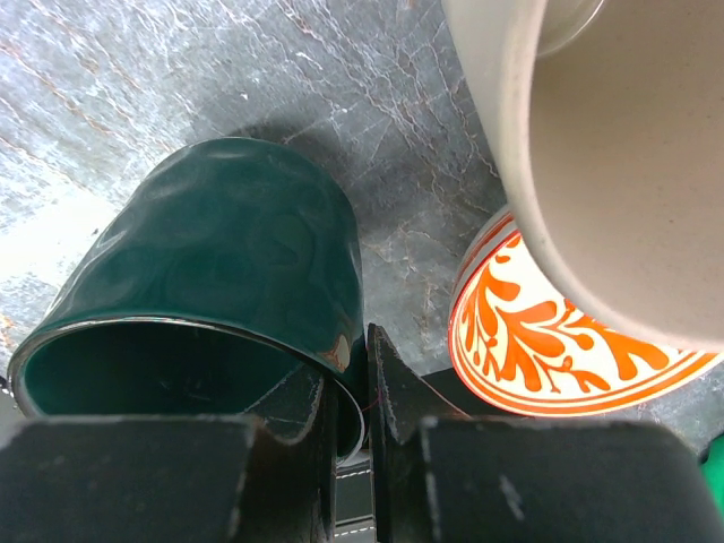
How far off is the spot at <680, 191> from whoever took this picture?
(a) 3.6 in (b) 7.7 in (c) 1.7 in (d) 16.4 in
(a) 3.6 in
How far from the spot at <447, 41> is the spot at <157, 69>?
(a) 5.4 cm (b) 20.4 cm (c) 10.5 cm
(c) 10.5 cm
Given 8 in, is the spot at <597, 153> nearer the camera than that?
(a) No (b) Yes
(b) Yes
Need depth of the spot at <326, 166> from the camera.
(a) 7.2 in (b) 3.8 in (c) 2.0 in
(a) 7.2 in
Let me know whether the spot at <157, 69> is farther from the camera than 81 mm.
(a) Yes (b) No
(a) Yes
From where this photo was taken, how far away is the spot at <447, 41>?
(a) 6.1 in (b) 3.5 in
(a) 6.1 in
